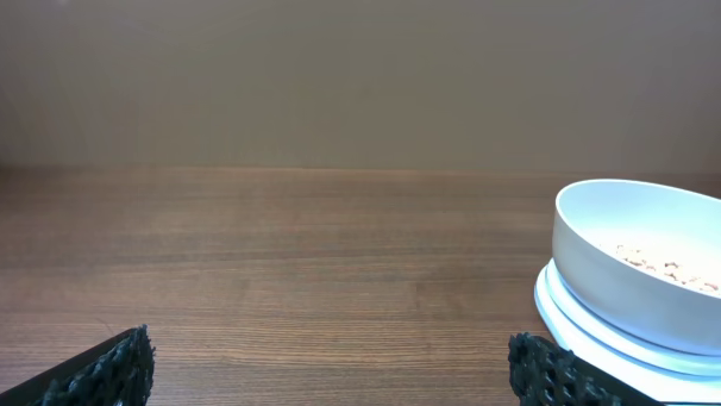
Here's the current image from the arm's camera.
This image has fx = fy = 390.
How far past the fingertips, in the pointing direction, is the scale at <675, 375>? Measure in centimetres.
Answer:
11.4 cm
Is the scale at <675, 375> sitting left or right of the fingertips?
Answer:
Right
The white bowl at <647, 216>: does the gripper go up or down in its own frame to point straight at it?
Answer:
Down
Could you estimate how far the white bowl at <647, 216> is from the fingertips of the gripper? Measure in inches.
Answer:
14.8 in
